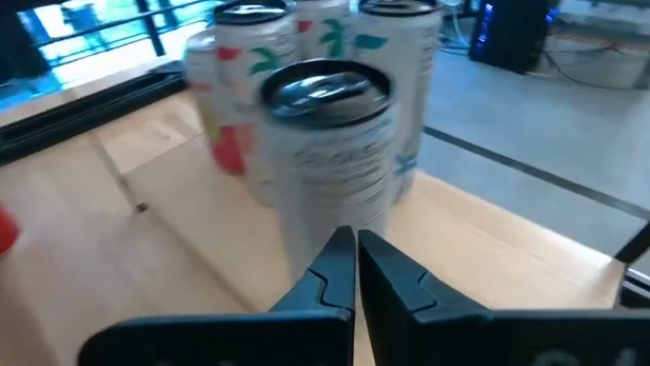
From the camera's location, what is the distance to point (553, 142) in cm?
174.4

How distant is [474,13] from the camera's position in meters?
3.028

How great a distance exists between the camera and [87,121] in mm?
520

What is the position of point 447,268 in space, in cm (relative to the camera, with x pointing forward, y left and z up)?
(25.3, -9.1, -6.4)

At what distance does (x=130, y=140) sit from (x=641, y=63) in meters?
3.123

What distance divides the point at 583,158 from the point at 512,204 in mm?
535

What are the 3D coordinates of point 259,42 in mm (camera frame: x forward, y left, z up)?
(208, 40, 85)

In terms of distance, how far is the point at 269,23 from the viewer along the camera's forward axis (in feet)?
0.689

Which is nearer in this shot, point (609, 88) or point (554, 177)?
point (554, 177)

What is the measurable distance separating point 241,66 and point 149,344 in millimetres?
205

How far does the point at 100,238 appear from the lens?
0.358 meters

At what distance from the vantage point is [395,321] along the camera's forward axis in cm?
6.6

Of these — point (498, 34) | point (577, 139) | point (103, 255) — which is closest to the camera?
point (103, 255)

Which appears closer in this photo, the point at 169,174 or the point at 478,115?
the point at 169,174

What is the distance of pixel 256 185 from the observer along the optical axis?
0.291 metres

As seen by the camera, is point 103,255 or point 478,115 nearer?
point 103,255

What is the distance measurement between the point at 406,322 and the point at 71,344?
1.057 feet

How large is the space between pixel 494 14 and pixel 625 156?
1.309 meters

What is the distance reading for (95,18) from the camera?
2732mm

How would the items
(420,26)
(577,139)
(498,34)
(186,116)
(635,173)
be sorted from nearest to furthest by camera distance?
(420,26) → (186,116) → (635,173) → (577,139) → (498,34)

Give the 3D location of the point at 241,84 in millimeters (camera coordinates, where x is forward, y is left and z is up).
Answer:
(224, 54, 64)

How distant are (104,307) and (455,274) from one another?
294 millimetres

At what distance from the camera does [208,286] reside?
0.306m
